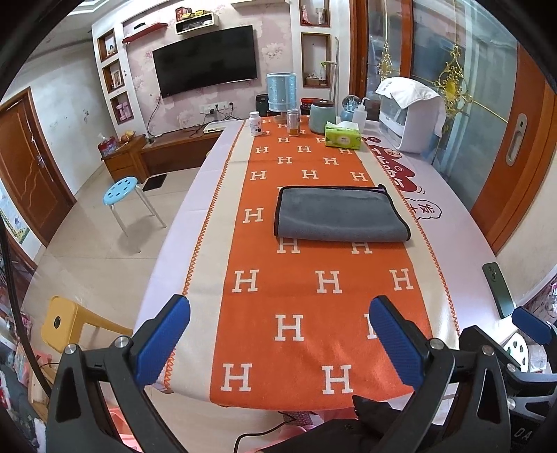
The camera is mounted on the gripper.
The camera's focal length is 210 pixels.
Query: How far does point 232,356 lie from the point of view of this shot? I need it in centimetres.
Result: 28.9 cm
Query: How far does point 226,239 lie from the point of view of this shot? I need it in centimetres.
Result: 45.2 cm
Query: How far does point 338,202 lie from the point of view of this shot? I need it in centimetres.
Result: 49.8 cm
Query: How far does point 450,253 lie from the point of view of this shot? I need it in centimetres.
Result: 38.7 cm
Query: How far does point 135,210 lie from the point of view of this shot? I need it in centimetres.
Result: 178.1 cm
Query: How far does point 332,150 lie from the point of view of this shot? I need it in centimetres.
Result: 71.2 cm
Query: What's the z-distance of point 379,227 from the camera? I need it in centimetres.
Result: 42.5 cm
